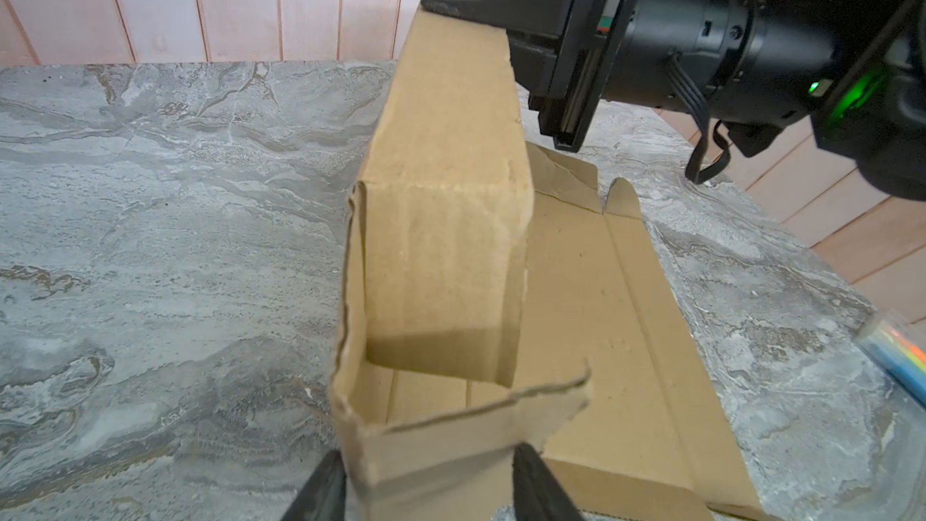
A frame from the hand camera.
Which way to the cardboard at column 645, row 459 from the tool tip, left or right?
right

What is the remaining forward travel for the fingers to reach the cardboard at column 645, row 459? A rough figure will do.
9 centimeters

